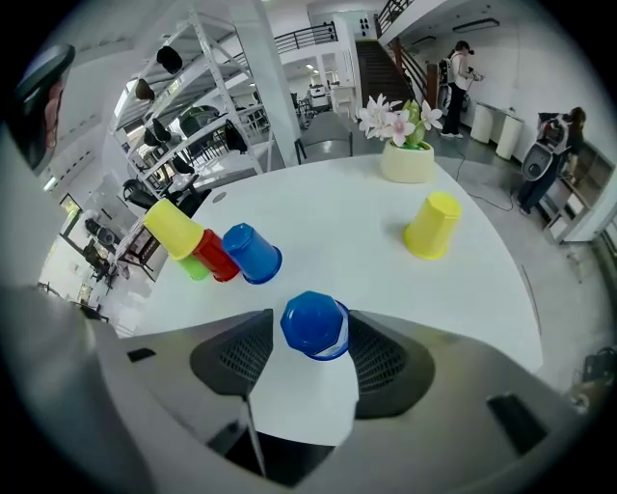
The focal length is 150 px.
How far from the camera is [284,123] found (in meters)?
1.152

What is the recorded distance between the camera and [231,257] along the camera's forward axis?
0.177 metres

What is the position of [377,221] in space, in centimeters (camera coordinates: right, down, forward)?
(11.3, -3.6, 23.8)

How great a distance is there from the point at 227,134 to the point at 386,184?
46.31 inches

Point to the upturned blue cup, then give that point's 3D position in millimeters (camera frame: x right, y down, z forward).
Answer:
(314, 329), at (2, 58, 88)

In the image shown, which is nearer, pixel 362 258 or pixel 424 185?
pixel 362 258

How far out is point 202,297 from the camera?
219 mm

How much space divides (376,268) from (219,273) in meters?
0.242

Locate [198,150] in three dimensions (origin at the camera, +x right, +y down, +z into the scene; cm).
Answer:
(-283.6, -228.0, 274.2)

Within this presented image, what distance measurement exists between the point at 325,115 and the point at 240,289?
158.3 cm

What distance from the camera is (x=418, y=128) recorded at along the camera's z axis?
0.232 m

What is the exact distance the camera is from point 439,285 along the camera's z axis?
0.151 meters

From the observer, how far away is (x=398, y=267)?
181mm

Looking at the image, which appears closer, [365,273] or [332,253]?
[365,273]

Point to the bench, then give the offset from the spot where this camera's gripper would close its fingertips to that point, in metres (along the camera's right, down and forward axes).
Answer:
(358, 227), offset (0.085, -0.078, 0.132)

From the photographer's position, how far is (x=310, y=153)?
1.346m

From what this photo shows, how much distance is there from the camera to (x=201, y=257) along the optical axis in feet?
0.608

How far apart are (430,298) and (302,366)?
17.4cm

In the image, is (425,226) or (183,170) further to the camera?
(183,170)
